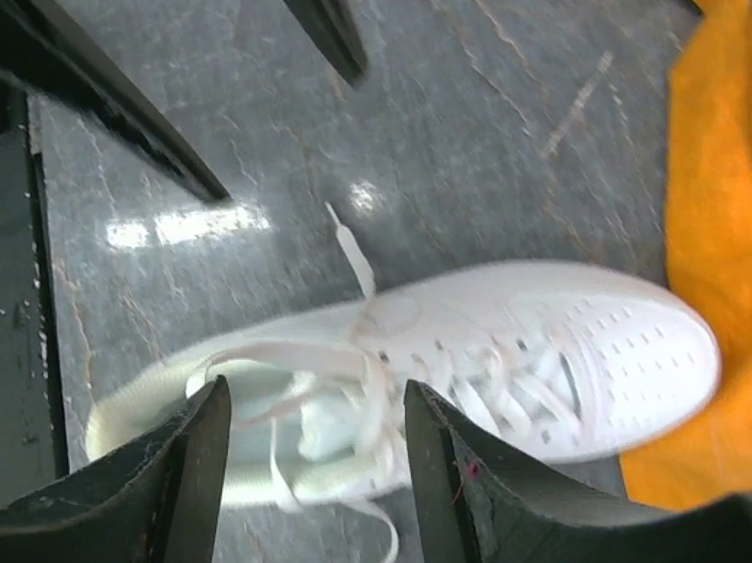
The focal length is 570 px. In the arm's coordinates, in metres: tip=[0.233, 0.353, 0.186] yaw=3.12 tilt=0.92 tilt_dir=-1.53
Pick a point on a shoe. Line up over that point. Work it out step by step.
Shoe: pixel (577, 360)
Spot straight below the gripper: (330, 382)
Gap right in the picture ≈ 0.103 m
Gap up in the picture ≈ 0.007 m
Picture right, in the arm's axes = (cos(yaw), sin(yaw)) = (cos(3.12), sin(3.12)) = (-1.000, 0.022)
Picture up, in the arm's axes = (-sin(yaw), cos(yaw)) = (-0.022, -1.000)
Move = gap right × picture right + gap up × picture up = 0.103 × (-1.000, 0.022) + 0.007 × (-0.022, -1.000) = (-0.103, -0.005) m
Goal = tip + move = (0.233, 0.353) + (-0.103, -0.005) = (0.130, 0.348) m
Distance to move = √((-0.103)² + (-0.005)²) = 0.103 m
Already lined up (within 0.02 m)? 0.103 ≥ 0.02, so no
